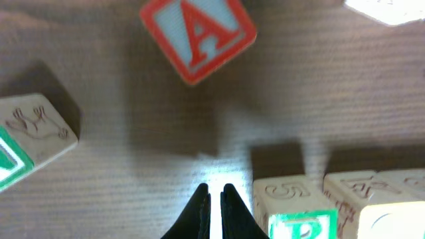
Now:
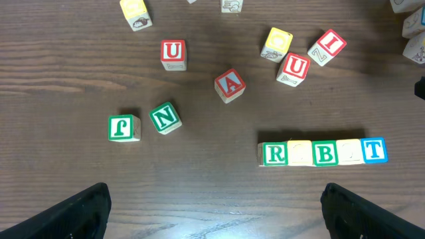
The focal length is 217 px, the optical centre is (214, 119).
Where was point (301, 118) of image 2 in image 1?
[388, 115]
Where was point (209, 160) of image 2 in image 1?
[158, 221]
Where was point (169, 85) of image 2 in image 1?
[13, 28]
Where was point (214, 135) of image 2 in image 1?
[166, 166]
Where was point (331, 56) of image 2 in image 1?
out of view
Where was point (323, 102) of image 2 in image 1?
out of view
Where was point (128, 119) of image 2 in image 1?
out of view
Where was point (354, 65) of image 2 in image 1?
out of view
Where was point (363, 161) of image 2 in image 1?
out of view
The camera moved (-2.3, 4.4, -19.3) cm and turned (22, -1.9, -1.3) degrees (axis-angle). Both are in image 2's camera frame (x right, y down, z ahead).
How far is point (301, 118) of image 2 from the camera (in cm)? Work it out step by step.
Same point in image 1: (388, 115)
Lens distortion: small
With the camera's turn undone = (388, 115) rotated by (-22, 1.9, 1.3) degrees = (413, 208)
Shift in x = 413 - 301 = 112 px
Pixels from centre = 413 - 214 = 199 px
Depth = (focal length * move right - pixels from centre * move ahead) / shift = (217 * (-2.3) - 199 * (-19.3)) / 112 = (-499.1 - (-3840.7)) / 112 = 3341.6 / 112 = 29.8 cm
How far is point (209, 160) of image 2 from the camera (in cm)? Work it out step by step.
Same point in image 1: (158, 221)
Lens distortion: small
With the camera's turn undone = (158, 221) rotated by (-22, 1.9, 1.3) degrees = (145, 349)
Shift in y = 349 - 160 = 189 px
Pixels from centre = 349 - 119 = 230 px
Depth = (focal length * move down - pixels from centre * move ahead) / shift = (217 * 4.4 - 230 * (-19.3)) / 189 = (954.8 - (-4439)) / 189 = 5393.8 / 189 = 28.5 cm
